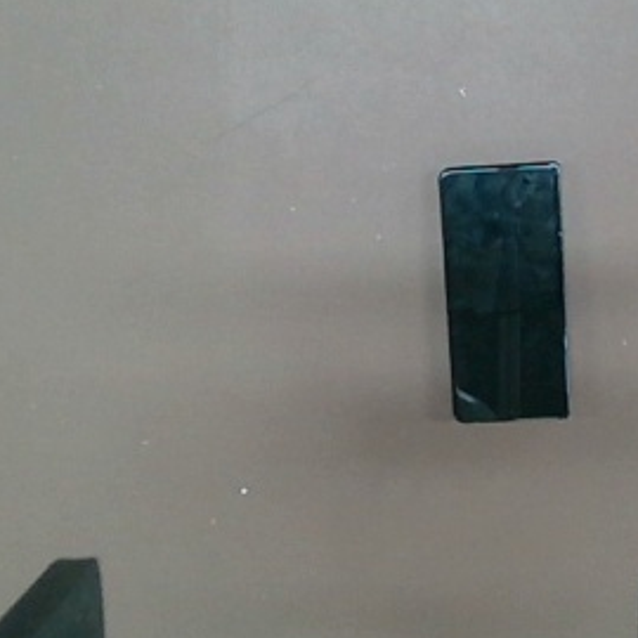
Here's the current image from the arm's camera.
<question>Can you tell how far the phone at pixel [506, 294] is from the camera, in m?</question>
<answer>0.555 m</answer>
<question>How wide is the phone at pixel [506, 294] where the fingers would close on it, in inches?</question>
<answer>2.8 in</answer>
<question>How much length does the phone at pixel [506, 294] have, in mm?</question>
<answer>156 mm</answer>
